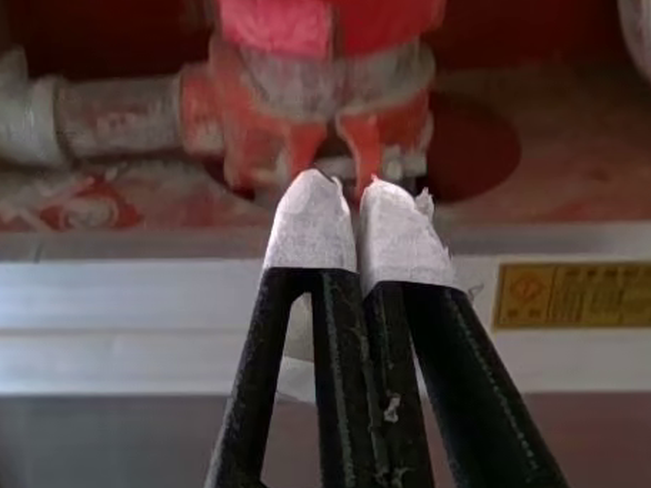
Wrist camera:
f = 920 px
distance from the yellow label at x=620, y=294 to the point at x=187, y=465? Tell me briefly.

About 8.3 in apart.

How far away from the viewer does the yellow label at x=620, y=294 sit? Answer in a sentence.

The yellow label at x=620, y=294 sits about 14.2 in away.

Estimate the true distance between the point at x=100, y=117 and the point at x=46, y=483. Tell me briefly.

Somewhere around 7.1 in.

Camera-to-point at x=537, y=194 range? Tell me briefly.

Approximately 15.5 in.

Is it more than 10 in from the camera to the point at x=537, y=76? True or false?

True

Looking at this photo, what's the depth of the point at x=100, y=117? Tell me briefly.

Approximately 15.9 in.

